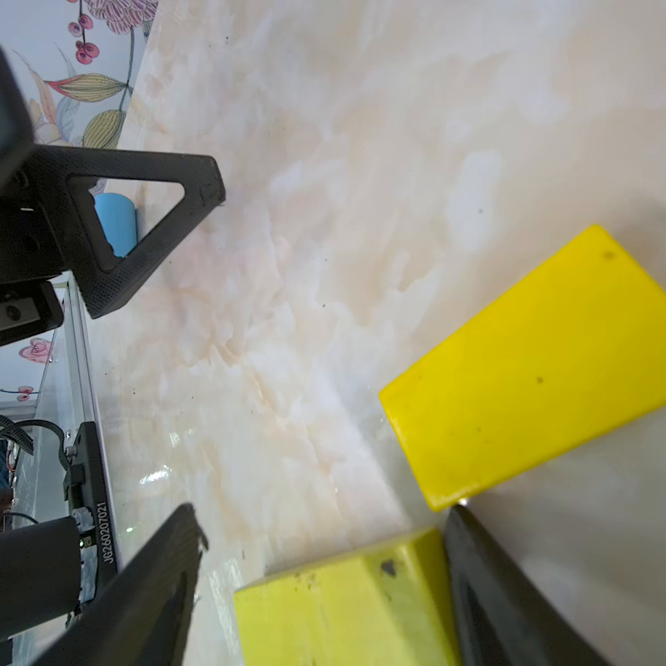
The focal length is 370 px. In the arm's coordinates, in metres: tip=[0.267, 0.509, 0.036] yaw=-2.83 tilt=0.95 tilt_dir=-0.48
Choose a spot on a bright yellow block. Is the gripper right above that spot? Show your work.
Bright yellow block: pixel (550, 368)
Going straight down, the gripper lands at: (384, 514)
Error right in the picture ≈ 0.050 m
Error up in the picture ≈ 0.038 m
Picture right, in the arm's axes = (cos(yaw), sin(yaw)) = (cos(-2.83), sin(-2.83)) = (-0.952, -0.307)
Picture up, in the arm's axes = (-sin(yaw), cos(yaw)) = (0.307, -0.952)
Move = error right × picture right + error up × picture up = 0.050 × (-0.952, -0.307) + 0.038 × (0.307, -0.952) = (-0.036, -0.052) m
New position = tip + move = (0.267, 0.509) + (-0.036, -0.052) = (0.231, 0.457) m
Distance to move = √((-0.036)² + (-0.052)²) = 0.063 m
Lined up (within 0.02 m)? 0.063 ≥ 0.02, so no
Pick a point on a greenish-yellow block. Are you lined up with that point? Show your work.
Greenish-yellow block: pixel (343, 599)
Going straight down, the gripper lands at: (384, 514)
Error right in the picture ≈ -0.004 m
Error up in the picture ≈ -0.019 m
Picture right, in the arm's axes = (cos(yaw), sin(yaw)) = (cos(-2.83), sin(-2.83)) = (-0.952, -0.307)
Picture up, in the arm's axes = (-sin(yaw), cos(yaw)) = (0.307, -0.952)
Move = error right × picture right + error up × picture up = -0.004 × (-0.952, -0.307) + (-0.019) × (0.307, -0.952) = (-0.002, 0.019) m
New position = tip + move = (0.267, 0.509) + (-0.002, 0.019) = (0.265, 0.528) m
Distance to move = √((-0.002)² + 0.019²) = 0.019 m
Lined up (within 0.02 m)? 0.019 < 0.02, so yes
